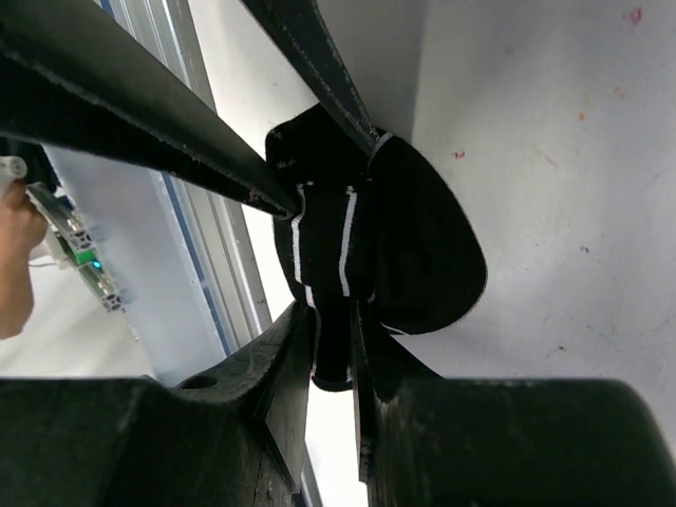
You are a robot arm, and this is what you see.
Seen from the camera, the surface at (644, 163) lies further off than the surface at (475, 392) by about 42 mm.
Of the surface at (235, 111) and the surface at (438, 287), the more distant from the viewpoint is the surface at (235, 111).
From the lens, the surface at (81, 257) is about 721 mm away.
